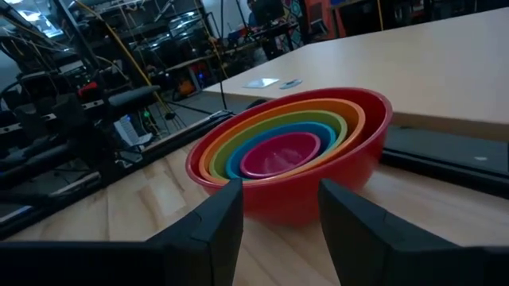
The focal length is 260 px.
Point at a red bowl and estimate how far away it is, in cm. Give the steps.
Pixel: (290, 149)
Opposite edges: (241, 169), (319, 139)
Size in the image = sqrt((319 - 241)**2 + (169 - 139)**2) = 84 px
Physical size ~ 10.8 cm
Distance = focal length * physical size / size in the image = 260 * 10.8 / 84 = 33.4 cm
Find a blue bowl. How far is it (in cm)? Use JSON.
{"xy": [316, 128], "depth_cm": 34.8}
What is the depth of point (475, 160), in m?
0.296
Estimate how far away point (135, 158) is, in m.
0.719
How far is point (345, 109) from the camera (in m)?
0.324
